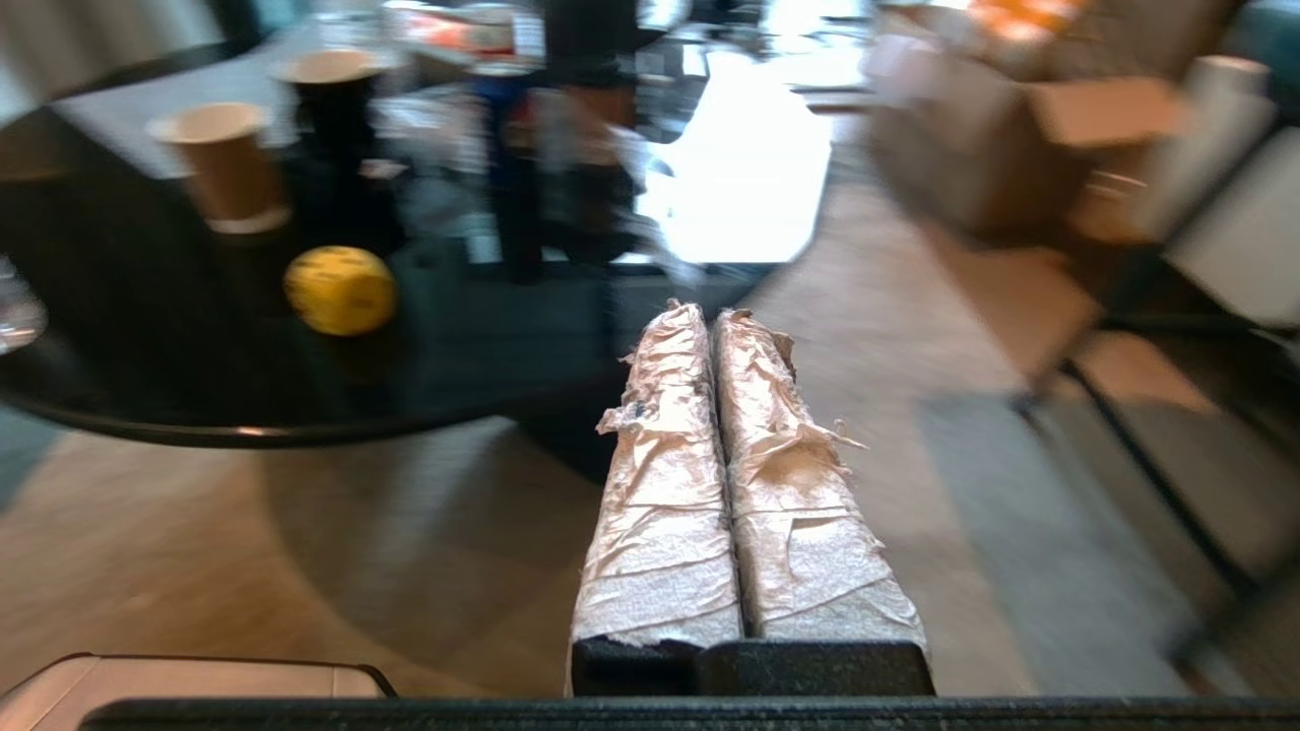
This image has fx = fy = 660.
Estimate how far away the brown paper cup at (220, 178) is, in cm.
55.2
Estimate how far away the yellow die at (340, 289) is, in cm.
49.5
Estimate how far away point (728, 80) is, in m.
0.884
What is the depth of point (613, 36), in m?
0.741
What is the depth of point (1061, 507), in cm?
92.5
